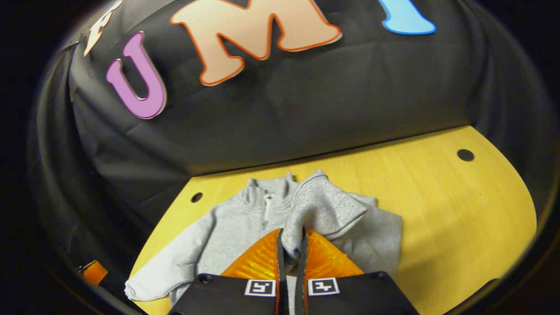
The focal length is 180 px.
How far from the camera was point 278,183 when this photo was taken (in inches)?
19.21

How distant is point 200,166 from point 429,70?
0.808 metres

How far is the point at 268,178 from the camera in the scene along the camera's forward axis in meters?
0.531

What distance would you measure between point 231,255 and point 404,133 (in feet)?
1.813

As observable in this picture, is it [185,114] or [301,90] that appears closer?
[301,90]

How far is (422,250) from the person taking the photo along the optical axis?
18.9 centimetres

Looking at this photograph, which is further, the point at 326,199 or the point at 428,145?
the point at 428,145

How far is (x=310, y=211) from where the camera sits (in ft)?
0.509

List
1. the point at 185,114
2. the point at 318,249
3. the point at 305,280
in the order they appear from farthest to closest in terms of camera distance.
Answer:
the point at 185,114 → the point at 318,249 → the point at 305,280

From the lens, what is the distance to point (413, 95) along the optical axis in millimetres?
339

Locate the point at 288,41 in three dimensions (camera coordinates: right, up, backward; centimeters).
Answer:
(1.3, 30.7, -33.6)

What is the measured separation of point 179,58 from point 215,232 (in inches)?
20.81

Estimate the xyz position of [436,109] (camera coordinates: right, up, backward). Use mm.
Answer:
(433, 154, -334)

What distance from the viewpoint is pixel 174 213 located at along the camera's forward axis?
20.70 inches

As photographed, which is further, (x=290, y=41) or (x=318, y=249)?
(x=290, y=41)

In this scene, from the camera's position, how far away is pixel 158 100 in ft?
1.407

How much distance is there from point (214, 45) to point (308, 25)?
0.776ft

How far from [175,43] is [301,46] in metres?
0.348

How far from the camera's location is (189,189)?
0.630 meters

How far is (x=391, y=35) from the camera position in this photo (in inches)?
10.71

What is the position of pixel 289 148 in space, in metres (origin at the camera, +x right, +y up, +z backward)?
(0.026, 0.029, -0.512)

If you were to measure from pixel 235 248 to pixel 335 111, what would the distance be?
42.6 centimetres

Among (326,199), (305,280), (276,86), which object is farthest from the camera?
(276,86)
